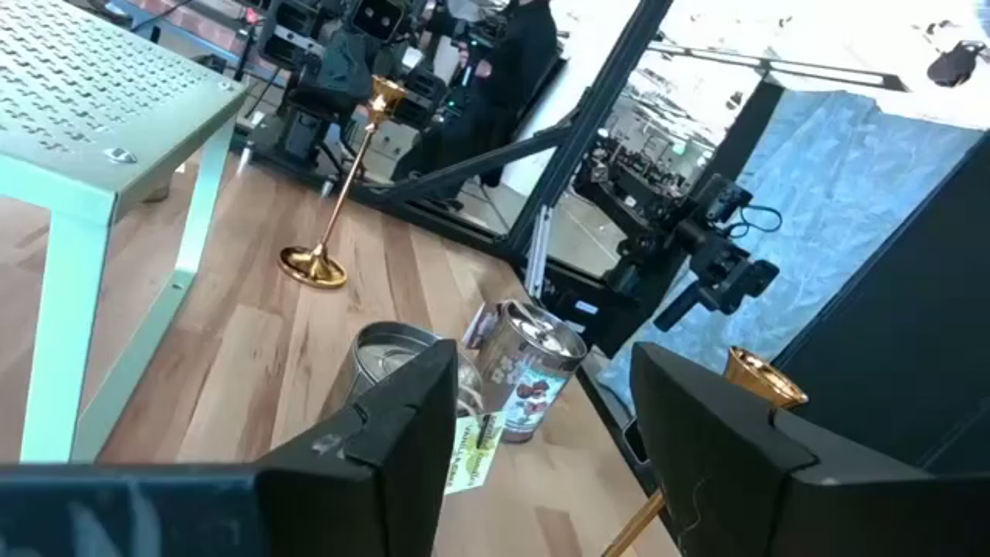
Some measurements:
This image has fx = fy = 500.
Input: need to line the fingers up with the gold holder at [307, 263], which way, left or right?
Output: Left
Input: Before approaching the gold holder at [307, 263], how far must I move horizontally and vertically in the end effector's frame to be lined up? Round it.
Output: Left by 19 cm and down by 9 cm
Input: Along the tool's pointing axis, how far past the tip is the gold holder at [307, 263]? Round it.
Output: 35 cm
